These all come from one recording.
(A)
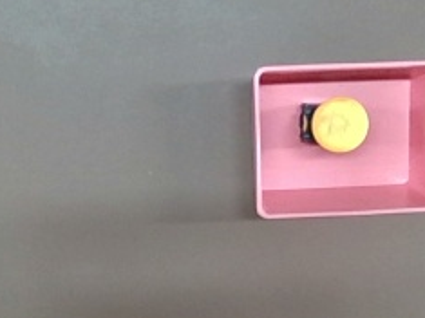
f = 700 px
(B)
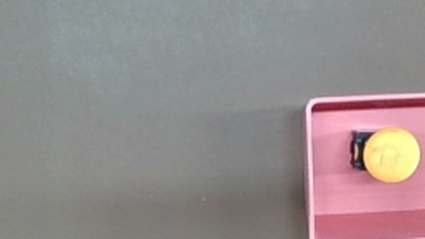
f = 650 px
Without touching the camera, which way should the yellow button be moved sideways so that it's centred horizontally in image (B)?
Left.
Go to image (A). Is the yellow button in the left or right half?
Right.
